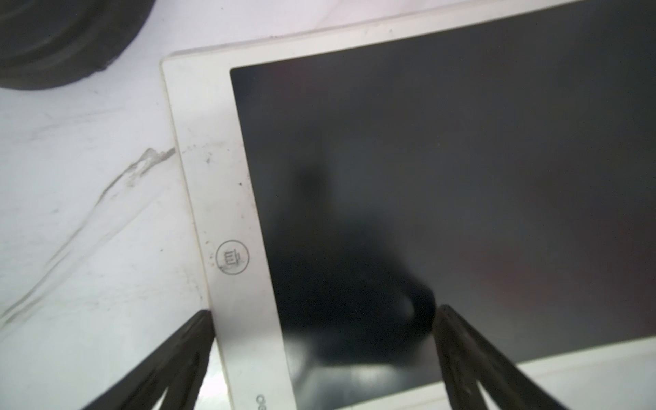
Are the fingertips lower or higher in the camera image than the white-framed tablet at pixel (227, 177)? lower
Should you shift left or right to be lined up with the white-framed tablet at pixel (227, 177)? left
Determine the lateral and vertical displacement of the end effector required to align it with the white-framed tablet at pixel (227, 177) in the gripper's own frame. 3.9 cm to the left / 5.2 cm up
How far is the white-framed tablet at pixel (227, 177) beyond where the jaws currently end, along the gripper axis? approximately 2.5 cm
